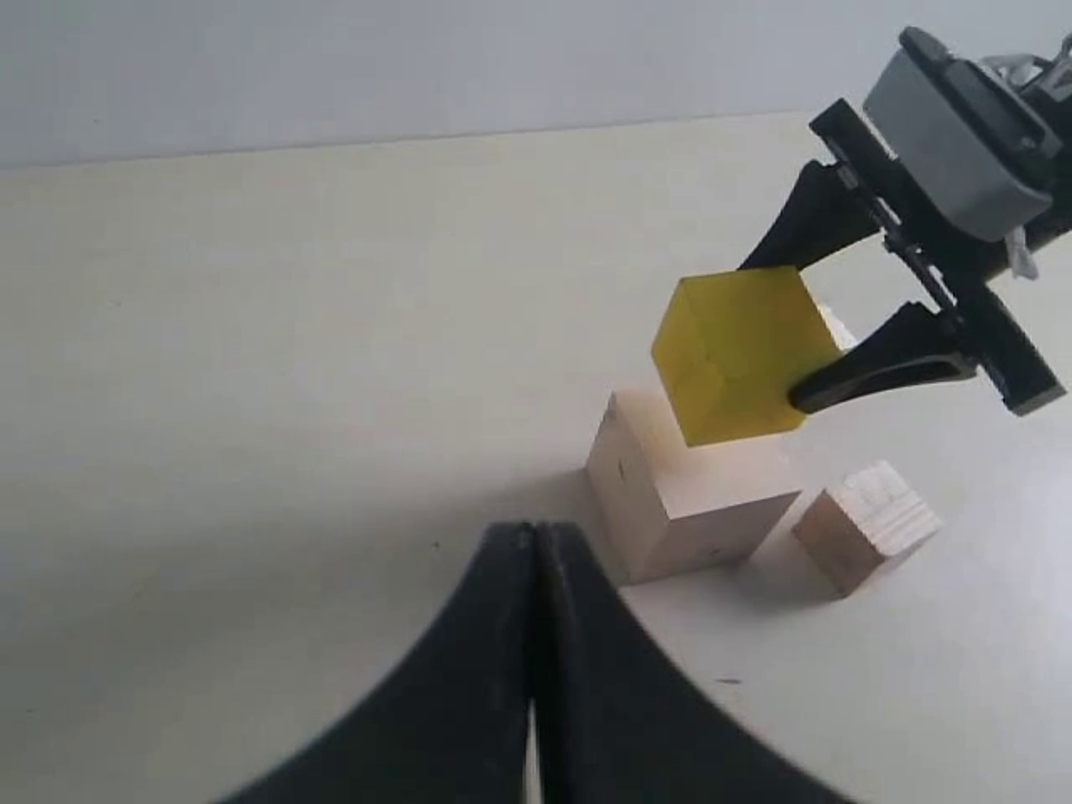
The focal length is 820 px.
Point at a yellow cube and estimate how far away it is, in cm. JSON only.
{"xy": [742, 334], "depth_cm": 35.9}
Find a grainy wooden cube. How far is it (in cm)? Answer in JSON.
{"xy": [687, 510], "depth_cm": 40.8}
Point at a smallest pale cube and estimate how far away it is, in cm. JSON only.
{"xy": [868, 520], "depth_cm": 45.7}
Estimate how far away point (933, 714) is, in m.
0.442
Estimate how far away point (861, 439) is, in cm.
55.5
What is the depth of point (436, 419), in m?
0.515
